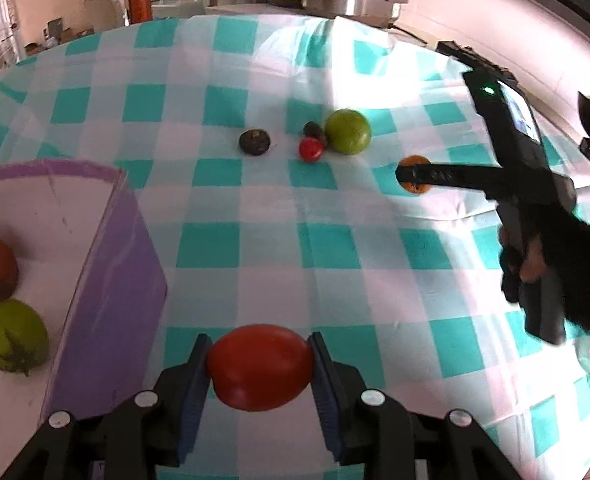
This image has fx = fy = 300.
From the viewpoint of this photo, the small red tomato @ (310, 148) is 353 millimeters away.
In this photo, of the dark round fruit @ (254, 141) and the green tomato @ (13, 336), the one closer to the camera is the green tomato.
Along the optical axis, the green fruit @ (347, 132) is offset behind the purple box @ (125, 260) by 217 millimeters.
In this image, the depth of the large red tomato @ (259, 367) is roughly 92 millimeters.
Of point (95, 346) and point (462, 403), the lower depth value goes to point (95, 346).
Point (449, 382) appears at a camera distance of 208 millimeters.
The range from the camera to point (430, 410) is 191 millimeters.
